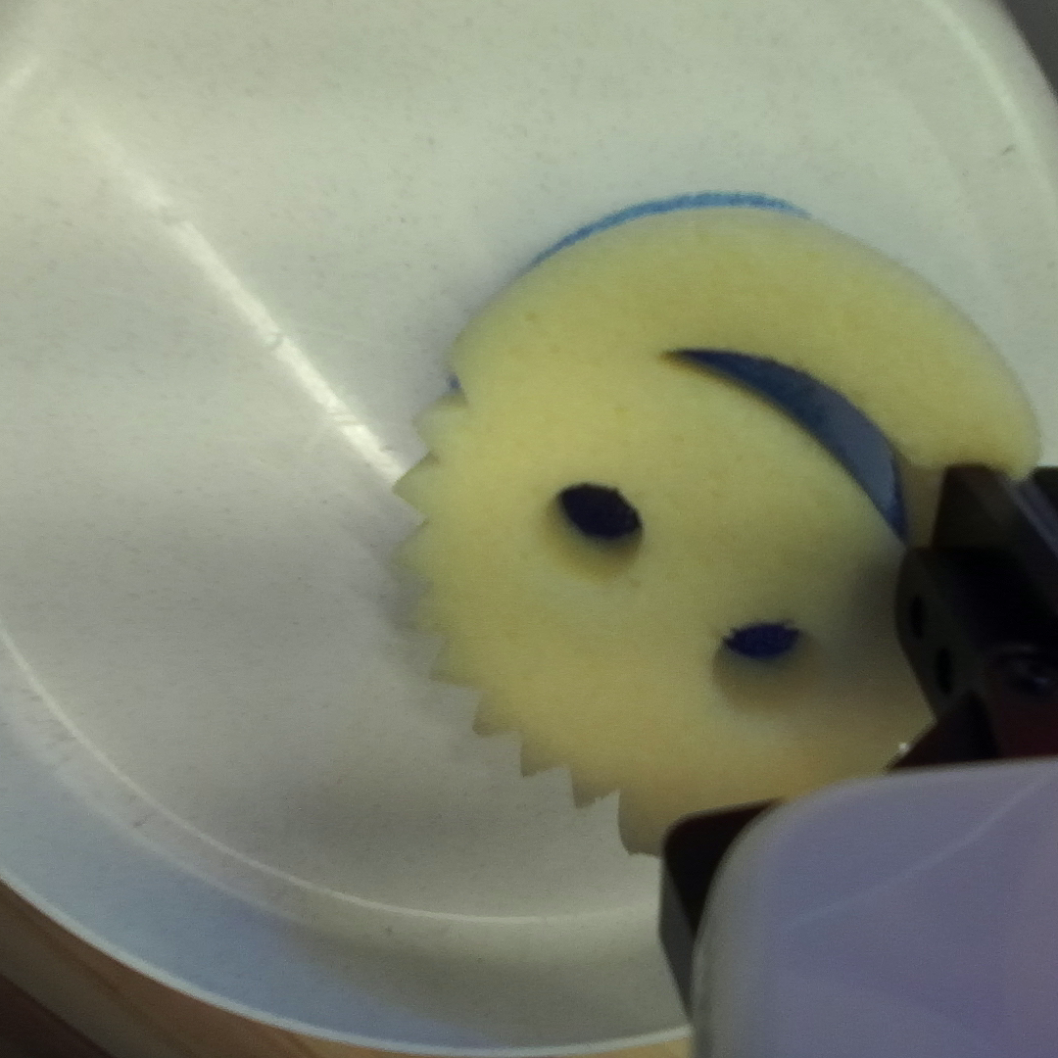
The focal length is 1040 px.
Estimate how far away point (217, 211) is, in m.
0.18
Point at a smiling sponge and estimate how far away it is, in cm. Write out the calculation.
Position in the image: (653, 549)
Edge pixels: (580, 797), (818, 223)
Size in pixels = √((818 − 580)² + (797 − 223)²) = 621 px
Real size ≈ 10.3 cm
Distance from the camera = focal length × real size ÷ size in pixels = 1040 × 10.3 ÷ 621 = 17.2 cm
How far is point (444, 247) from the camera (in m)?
0.18
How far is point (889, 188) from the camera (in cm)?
18.4
